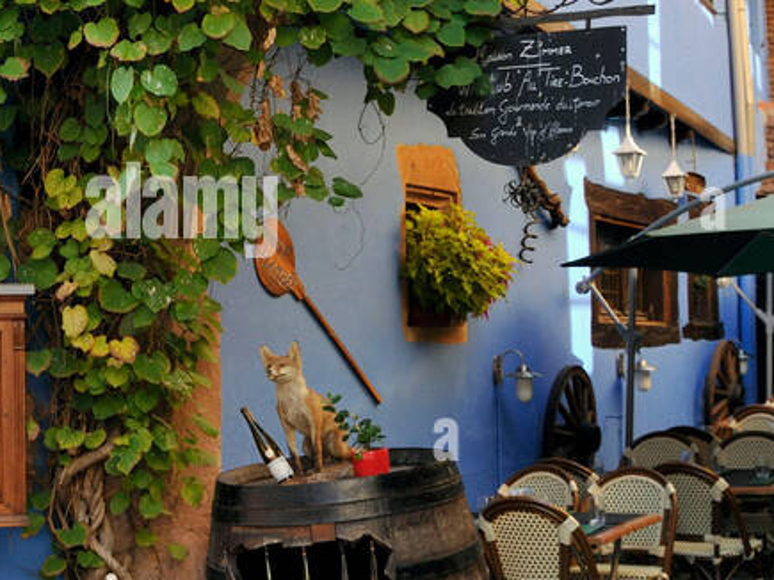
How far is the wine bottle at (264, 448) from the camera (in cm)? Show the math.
Endpoints: (245, 407), (287, 480)
Actual span ≈ 29.4 cm
Span in the image = sqrt((287 - 245)^2 + (480 - 407)^2) = 84 px
Focal length ≈ 1470 px
Distance = focal length * actual span / span in the image = 1470 * 29.4 / 84 = 514.5 cm
